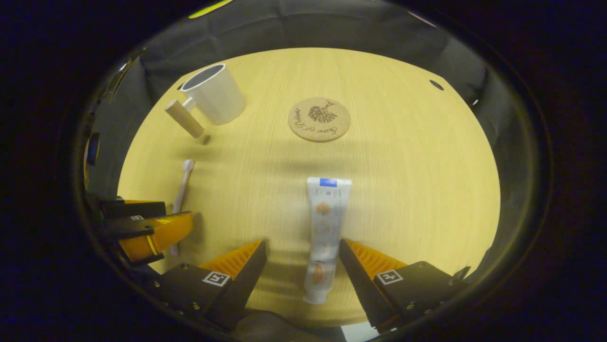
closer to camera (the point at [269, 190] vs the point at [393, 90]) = The point at [269, 190]
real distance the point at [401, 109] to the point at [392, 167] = 15 cm
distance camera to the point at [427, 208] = 16 cm
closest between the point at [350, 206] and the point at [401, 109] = The point at [350, 206]
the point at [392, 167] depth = 18 cm
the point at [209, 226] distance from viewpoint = 17 cm
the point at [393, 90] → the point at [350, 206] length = 29 cm
